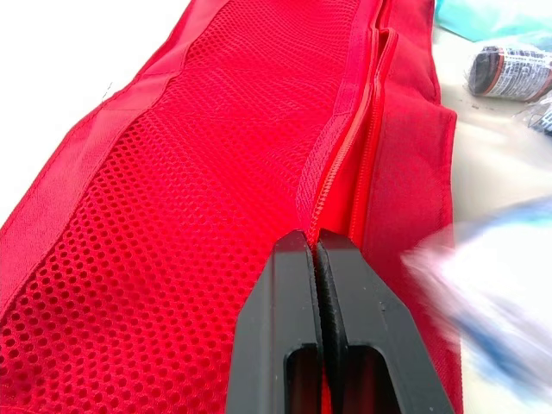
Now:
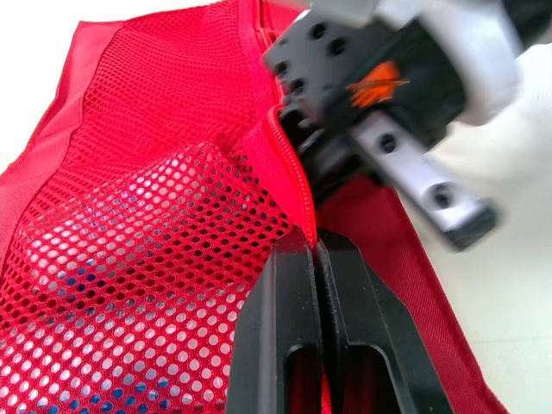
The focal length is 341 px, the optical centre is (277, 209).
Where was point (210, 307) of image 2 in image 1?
hidden
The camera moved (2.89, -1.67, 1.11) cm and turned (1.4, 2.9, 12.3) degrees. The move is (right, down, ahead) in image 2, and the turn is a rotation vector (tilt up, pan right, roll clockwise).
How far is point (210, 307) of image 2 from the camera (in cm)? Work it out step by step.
In image 1: hidden, so can't triangulate
Estimated depth ~ 11.0 cm
